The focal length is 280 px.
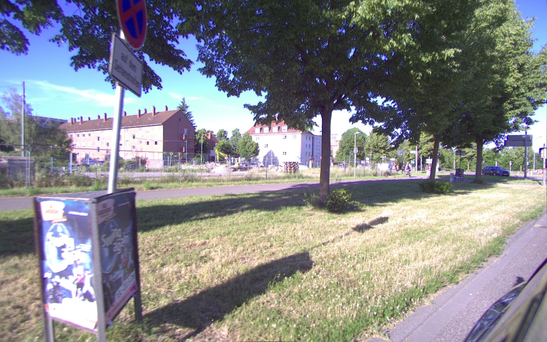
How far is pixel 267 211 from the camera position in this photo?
8.70m

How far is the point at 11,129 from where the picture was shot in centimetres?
4829

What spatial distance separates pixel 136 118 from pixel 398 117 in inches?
2624

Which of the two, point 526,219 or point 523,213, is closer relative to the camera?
point 526,219

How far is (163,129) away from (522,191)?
58892 mm

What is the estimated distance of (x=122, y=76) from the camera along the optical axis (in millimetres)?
2135

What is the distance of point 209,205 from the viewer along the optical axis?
9.60 m

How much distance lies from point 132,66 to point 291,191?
12.0 meters

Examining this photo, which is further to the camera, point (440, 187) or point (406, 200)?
point (440, 187)

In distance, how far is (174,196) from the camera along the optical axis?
12.1 meters

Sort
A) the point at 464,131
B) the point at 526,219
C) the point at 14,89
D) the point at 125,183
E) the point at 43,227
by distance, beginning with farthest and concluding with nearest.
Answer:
1. the point at 14,89
2. the point at 464,131
3. the point at 125,183
4. the point at 526,219
5. the point at 43,227

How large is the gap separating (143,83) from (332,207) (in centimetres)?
769

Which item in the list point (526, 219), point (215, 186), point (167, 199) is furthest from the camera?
point (215, 186)

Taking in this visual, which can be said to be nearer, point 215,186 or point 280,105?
point 280,105

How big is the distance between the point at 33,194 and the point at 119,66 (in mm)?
12720

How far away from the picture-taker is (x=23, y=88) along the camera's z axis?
29038 millimetres

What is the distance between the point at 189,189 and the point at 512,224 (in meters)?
12.8

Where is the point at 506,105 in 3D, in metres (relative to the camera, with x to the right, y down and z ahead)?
(16.60, -4.17, 19.82)

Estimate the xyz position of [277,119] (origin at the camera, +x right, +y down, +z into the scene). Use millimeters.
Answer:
(220, -1260, 7689)

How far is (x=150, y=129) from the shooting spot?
6226 cm

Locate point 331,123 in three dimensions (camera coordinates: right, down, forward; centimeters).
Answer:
(210, -146, 969)

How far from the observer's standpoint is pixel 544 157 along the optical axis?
24.3m

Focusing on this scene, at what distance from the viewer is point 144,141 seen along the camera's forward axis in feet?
208
